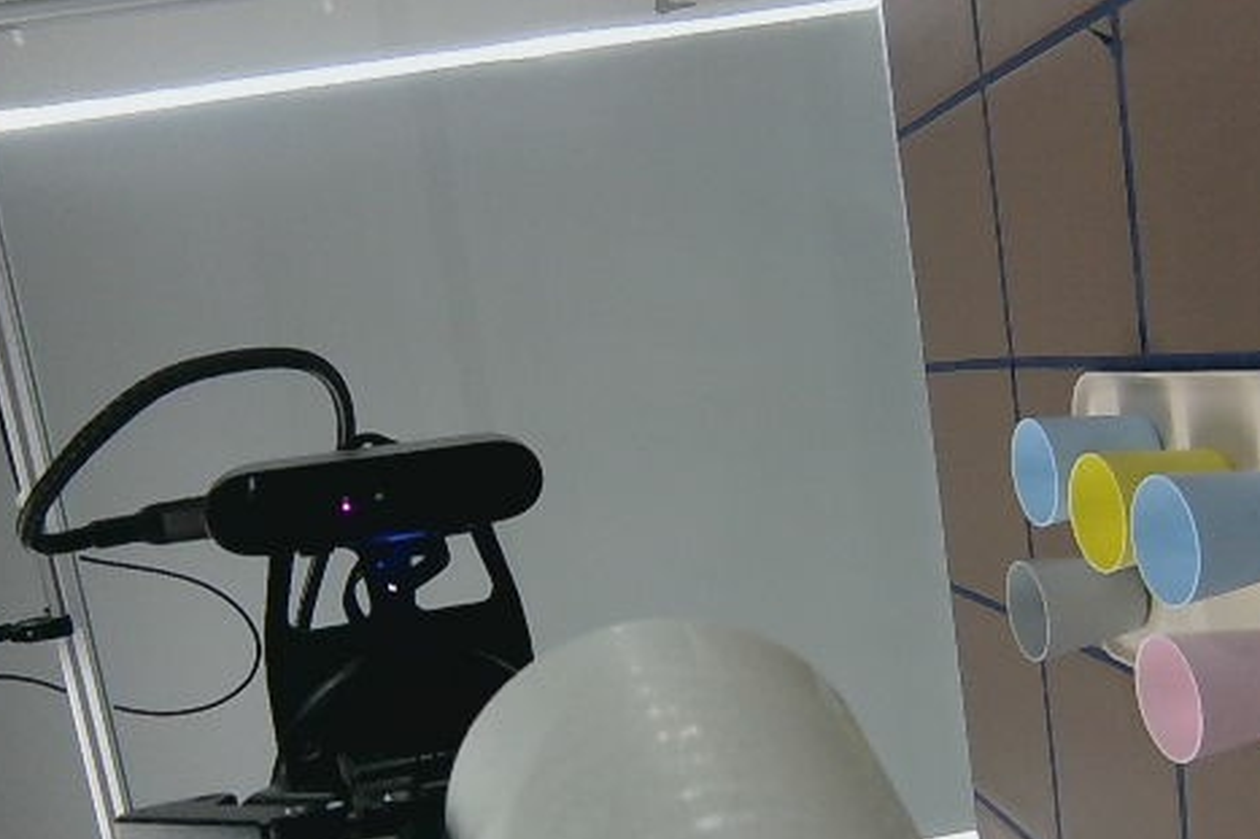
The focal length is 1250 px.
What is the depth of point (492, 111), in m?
2.198
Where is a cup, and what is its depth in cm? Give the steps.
Location: (1220, 691)
Endpoints: (1226, 633), (1234, 746)
Apparent size = √((1234 - 1226)² + (746 - 633)²) = 113 px
Actual size ≈ 6.6 cm
Distance from the camera = focal length · actual size / apparent size = 1250 · 6.6 / 113 = 73.0 cm
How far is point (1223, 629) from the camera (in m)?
0.827
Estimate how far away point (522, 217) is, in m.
2.231
